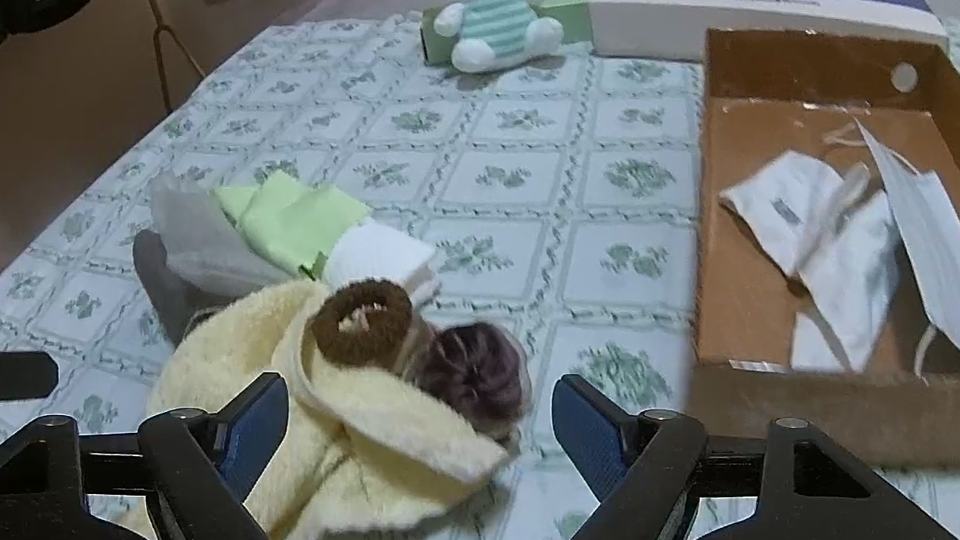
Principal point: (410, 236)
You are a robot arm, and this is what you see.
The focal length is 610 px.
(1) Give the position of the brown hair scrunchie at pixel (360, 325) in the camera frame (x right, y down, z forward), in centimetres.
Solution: [-2.8, 4.1, 29.4]
